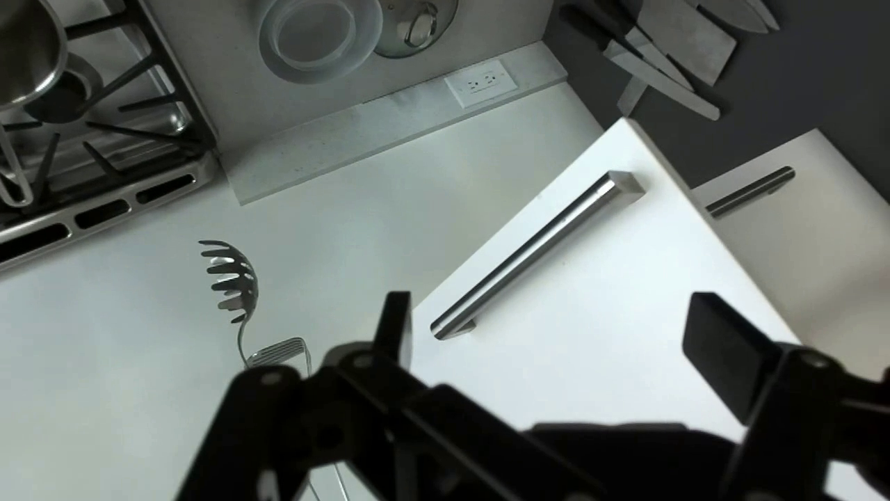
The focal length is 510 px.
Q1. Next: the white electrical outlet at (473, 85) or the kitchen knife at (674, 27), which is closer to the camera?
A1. The kitchen knife.

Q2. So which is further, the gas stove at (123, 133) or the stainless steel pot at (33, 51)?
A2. The gas stove.

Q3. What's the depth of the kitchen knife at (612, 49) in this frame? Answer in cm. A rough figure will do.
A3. 86 centimetres.

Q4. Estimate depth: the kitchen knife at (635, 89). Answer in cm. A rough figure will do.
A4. 87 centimetres.

